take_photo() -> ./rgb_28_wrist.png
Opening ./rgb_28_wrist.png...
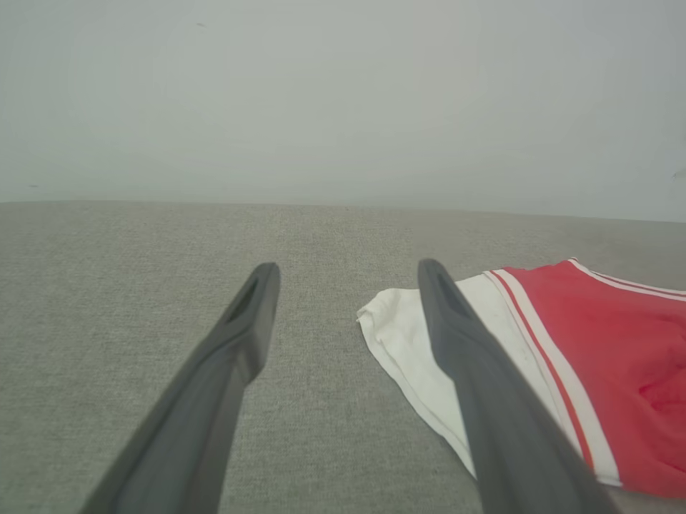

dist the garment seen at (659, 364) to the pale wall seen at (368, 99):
44 cm
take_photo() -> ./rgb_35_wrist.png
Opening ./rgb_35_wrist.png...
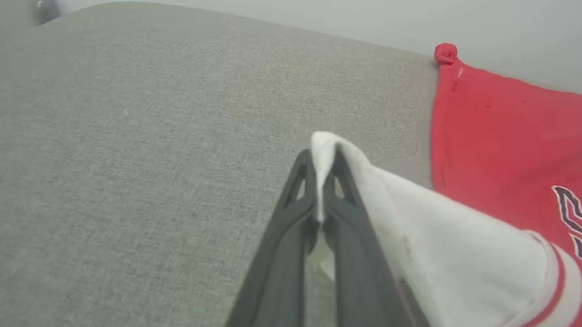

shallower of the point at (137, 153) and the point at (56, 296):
The point at (56, 296)
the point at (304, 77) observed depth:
30 cm
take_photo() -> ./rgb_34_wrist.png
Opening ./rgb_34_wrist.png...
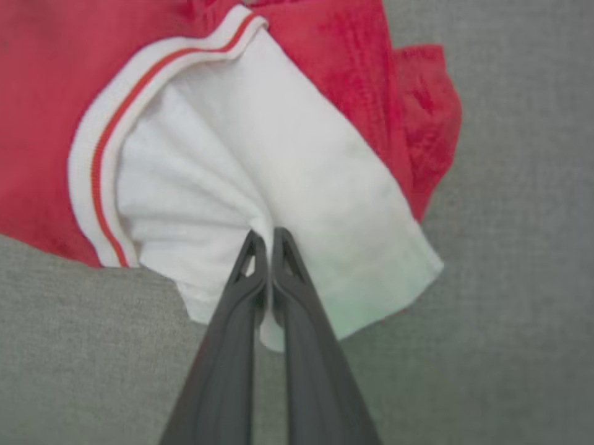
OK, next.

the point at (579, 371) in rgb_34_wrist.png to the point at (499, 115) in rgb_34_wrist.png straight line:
11 cm
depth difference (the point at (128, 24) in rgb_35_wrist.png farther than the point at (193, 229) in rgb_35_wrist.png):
17 cm
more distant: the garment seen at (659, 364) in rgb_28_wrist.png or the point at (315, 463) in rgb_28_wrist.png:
The garment seen at (659, 364) in rgb_28_wrist.png
